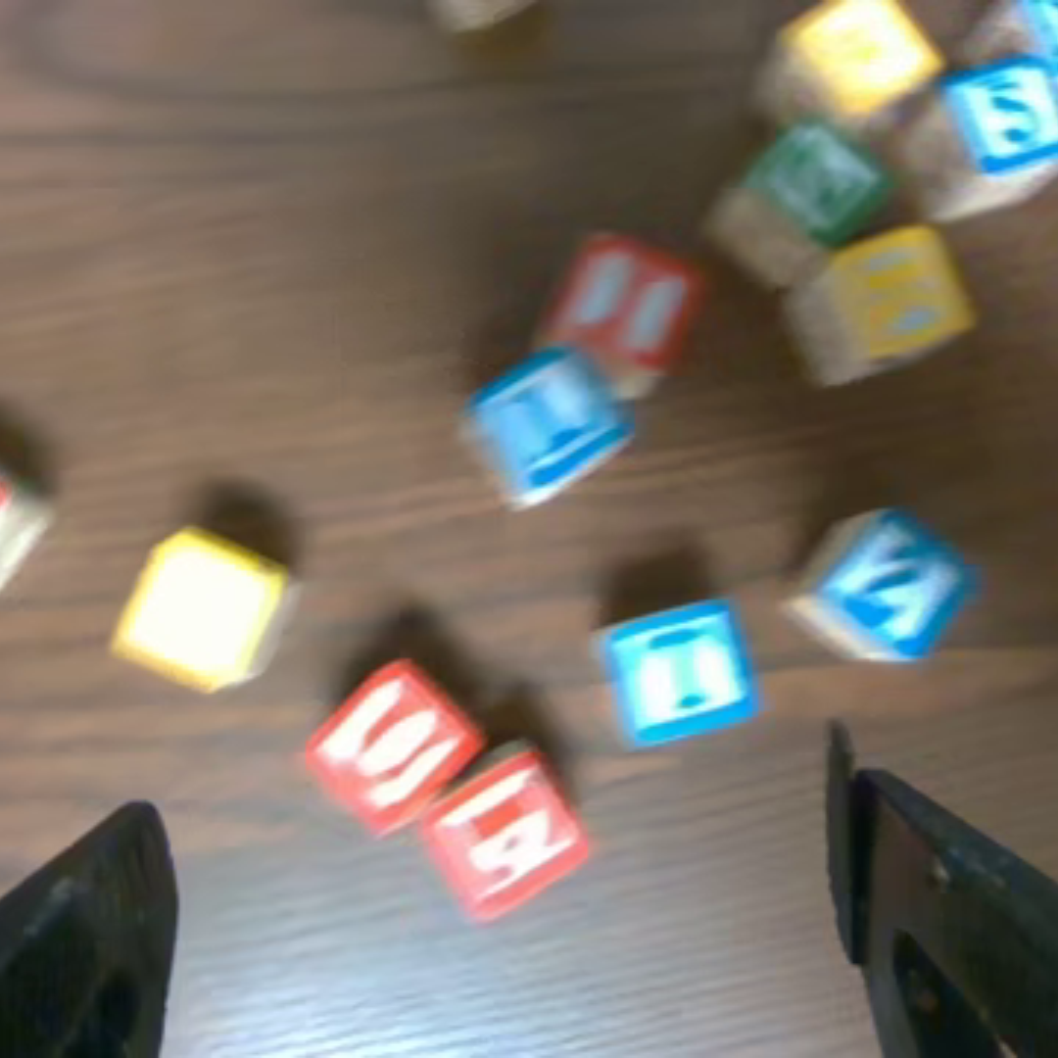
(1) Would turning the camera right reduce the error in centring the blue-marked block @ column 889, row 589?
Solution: yes
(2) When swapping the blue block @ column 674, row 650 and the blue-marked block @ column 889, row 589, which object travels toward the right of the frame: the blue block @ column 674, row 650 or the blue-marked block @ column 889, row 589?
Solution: the blue block
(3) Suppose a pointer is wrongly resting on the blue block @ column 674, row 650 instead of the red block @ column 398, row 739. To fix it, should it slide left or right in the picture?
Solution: left
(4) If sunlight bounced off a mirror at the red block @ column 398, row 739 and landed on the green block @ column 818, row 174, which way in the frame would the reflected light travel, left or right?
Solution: right
